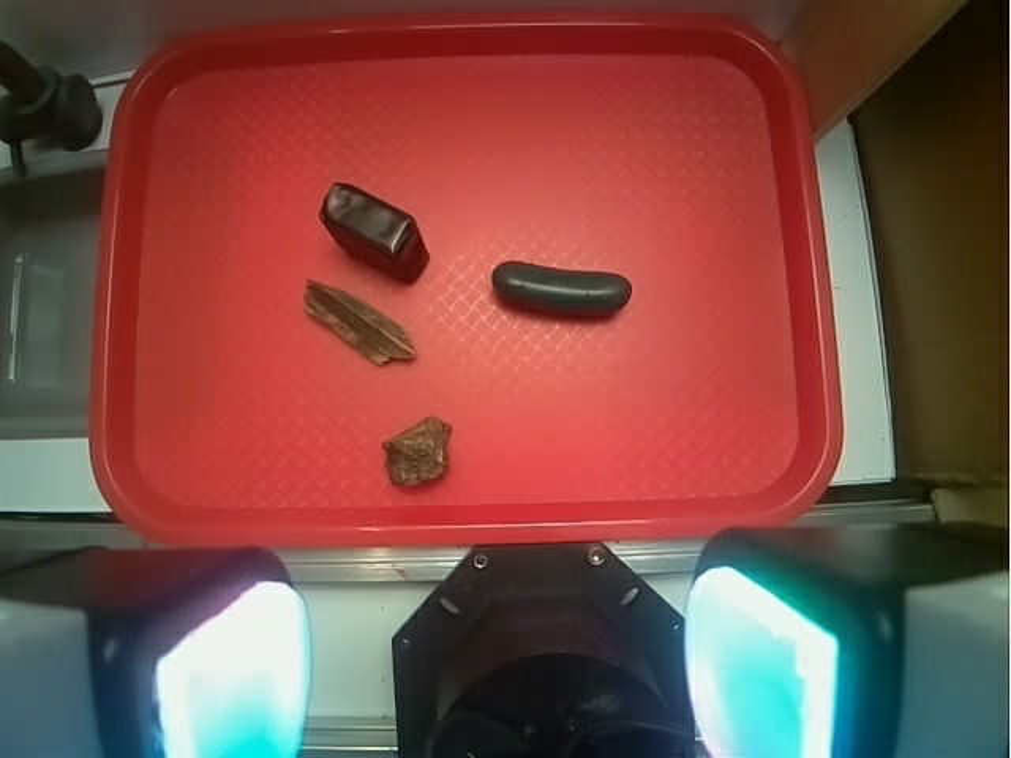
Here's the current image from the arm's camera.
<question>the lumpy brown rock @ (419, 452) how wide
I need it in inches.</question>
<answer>1.5 in.</answer>
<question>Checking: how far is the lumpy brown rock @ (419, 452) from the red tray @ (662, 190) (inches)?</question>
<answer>8.0 in.</answer>
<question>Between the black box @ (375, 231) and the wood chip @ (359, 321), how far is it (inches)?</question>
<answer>2.0 in.</answer>
